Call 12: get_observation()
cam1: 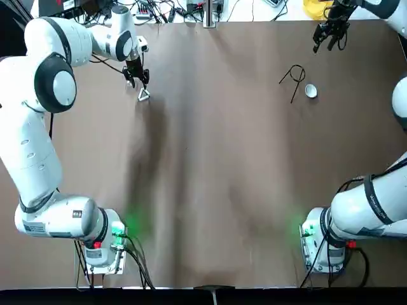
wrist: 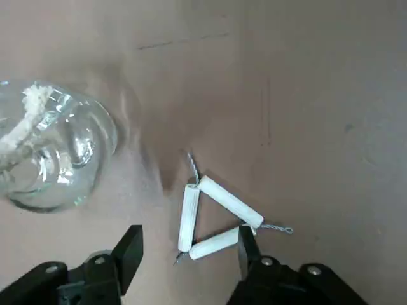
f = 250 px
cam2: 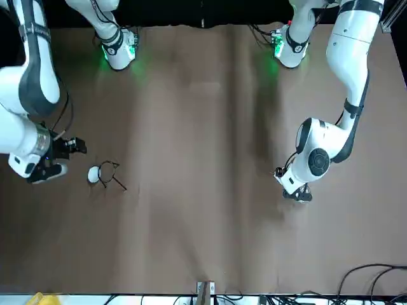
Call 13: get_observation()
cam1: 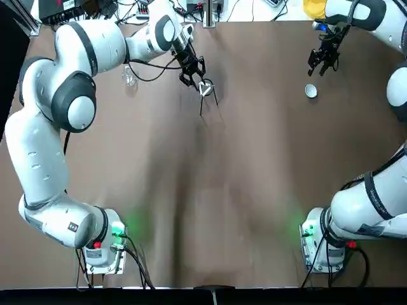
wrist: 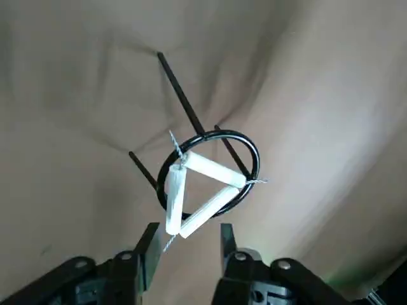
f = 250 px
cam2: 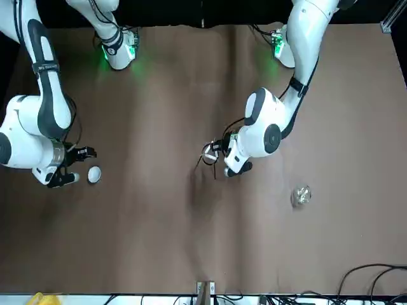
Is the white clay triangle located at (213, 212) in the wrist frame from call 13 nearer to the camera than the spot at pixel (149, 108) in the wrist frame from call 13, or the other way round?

The white clay triangle located at (213, 212) in the wrist frame from call 13, it seems.

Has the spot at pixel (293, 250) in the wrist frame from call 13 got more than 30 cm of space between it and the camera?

Yes

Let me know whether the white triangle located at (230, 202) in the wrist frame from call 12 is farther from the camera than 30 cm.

No

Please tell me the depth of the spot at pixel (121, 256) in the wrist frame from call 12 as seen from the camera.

11.1 cm.

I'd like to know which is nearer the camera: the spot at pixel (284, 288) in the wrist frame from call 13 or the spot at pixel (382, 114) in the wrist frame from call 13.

The spot at pixel (284, 288) in the wrist frame from call 13 is closer.

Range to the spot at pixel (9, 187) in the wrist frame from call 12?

12.0 cm, roughly.

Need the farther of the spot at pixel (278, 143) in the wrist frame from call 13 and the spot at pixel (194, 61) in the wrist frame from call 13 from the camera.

The spot at pixel (278, 143) in the wrist frame from call 13, it's more distant.

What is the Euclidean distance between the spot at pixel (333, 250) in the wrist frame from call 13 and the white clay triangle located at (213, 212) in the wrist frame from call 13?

Roughly 65.7 cm.

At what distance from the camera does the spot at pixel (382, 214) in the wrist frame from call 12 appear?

18.6 cm from the camera.

